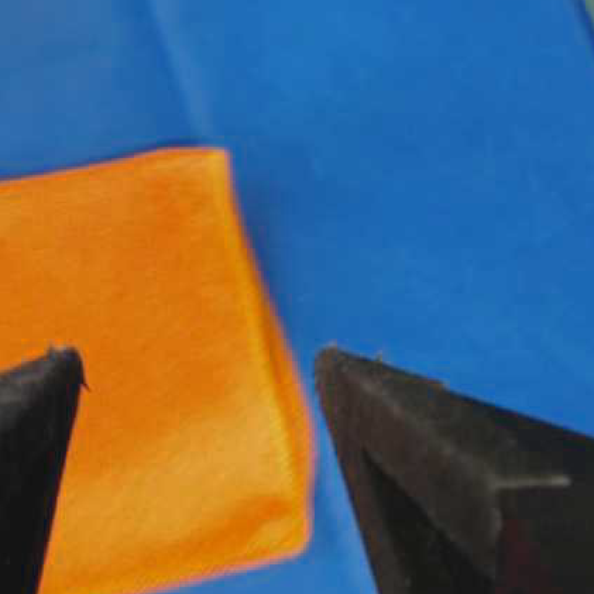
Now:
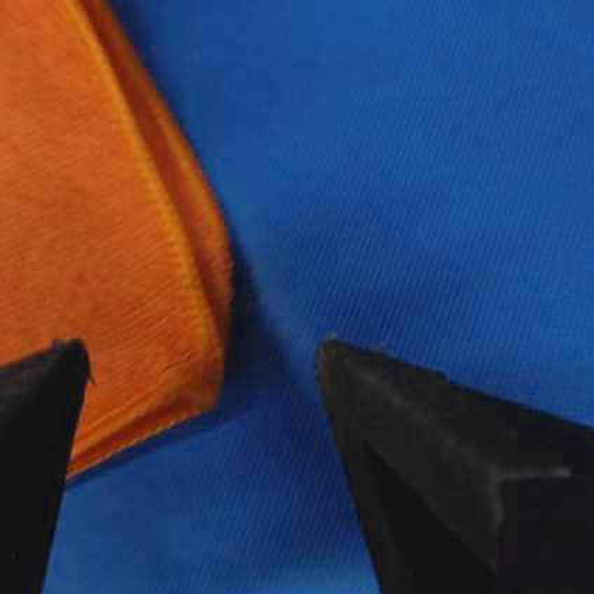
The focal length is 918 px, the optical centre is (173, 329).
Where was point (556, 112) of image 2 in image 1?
[545, 395]
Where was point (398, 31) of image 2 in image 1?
[449, 312]
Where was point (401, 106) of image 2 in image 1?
[444, 366]
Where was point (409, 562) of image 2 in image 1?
on the gripper
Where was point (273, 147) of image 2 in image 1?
hidden
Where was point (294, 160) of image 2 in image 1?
hidden
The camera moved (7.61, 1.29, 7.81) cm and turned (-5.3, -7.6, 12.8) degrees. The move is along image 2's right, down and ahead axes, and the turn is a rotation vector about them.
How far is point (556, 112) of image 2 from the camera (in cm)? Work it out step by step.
Same point in image 1: (545, 395)
Lens distortion: small
With the camera's turn undone = (545, 395) rotated by (5.3, 7.6, -12.8) degrees = (692, 208)
Disparity in x = 692 - 556 = 136 px
Pixels from centre = 692 - 173 = 519 px
Depth = (focal length × move right - pixels from centre × move ahead) / disparity = (918 × 7.61 - 519 × 7.81) / 136 = (6985.98 - 4053.39) / 136 = 2932.59 / 136 = 21.6 cm
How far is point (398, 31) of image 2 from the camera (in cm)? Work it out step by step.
Same point in image 1: (449, 312)
Lens distortion: small
With the camera's turn undone = (449, 312) rotated by (5.3, 7.6, -12.8) degrees = (569, 145)
Disparity in x = 569 - 398 = 171 px
Pixels from centre = 569 - 173 = 396 px
Depth = (focal length × move right - pixels from centre × move ahead) / disparity = (918 × 7.61 - 396 × 7.81) / 171 = (6985.98 - 3092.76) / 171 = 3893.22 / 171 = 22.8 cm
